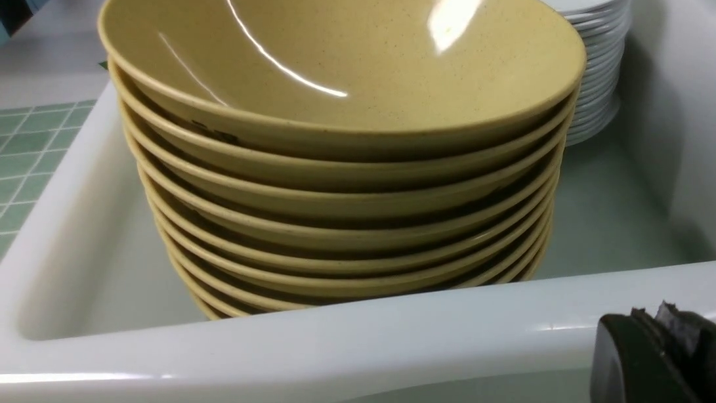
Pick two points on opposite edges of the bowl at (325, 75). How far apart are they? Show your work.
Actual span ≈ 18.4 cm
Opposite edges: (116, 63), (584, 63)
Span in pixels = 584 - 116 = 468 px
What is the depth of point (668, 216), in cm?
43.2
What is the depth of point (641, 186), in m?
0.464
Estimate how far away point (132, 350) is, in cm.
20.8
